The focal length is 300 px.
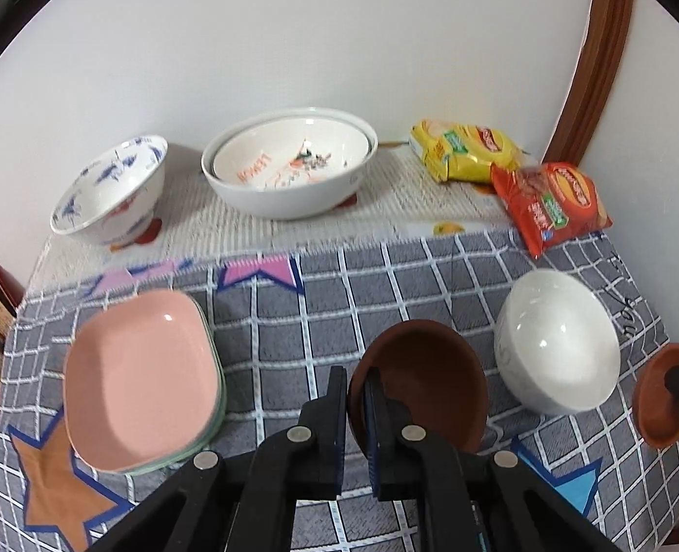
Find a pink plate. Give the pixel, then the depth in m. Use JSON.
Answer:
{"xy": [137, 379], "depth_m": 0.198}

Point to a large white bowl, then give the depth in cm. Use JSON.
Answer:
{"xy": [289, 169], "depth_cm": 36.1}

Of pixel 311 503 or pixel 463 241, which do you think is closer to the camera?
pixel 311 503

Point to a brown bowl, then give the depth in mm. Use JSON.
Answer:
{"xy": [426, 379], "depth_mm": 127}

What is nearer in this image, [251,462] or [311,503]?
[251,462]

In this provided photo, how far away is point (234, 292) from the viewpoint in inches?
10.12

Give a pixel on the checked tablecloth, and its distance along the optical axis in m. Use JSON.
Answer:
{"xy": [309, 312], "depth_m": 0.252}

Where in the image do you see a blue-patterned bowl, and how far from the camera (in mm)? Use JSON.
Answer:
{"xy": [109, 189], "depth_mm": 328}

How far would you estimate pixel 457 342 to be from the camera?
123 mm

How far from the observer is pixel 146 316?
0.222 meters

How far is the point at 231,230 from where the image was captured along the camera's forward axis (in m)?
0.315

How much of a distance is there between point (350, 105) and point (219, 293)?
0.318m

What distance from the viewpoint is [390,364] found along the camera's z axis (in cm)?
12.6

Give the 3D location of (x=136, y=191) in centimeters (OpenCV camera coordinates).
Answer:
(-20.9, -9.1, 24.9)

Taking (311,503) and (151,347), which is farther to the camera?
(151,347)

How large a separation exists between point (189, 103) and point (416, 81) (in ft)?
1.059

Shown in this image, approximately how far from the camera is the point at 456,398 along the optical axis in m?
0.121

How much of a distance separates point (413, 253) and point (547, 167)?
0.229m

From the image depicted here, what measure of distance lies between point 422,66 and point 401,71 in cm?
3.4

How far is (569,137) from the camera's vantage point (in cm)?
42.3

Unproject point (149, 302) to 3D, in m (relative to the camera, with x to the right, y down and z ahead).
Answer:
(-0.164, 0.020, 0.222)

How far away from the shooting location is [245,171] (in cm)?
34.9
